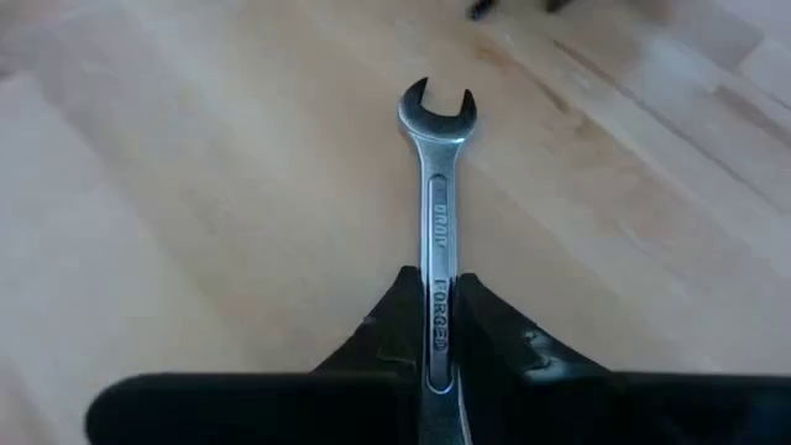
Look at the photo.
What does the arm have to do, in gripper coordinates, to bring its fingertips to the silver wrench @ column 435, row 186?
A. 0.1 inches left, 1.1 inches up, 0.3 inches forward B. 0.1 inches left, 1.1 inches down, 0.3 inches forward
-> A. 0.1 inches left, 1.1 inches up, 0.3 inches forward
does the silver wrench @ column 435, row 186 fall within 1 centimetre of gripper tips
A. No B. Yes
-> A. No
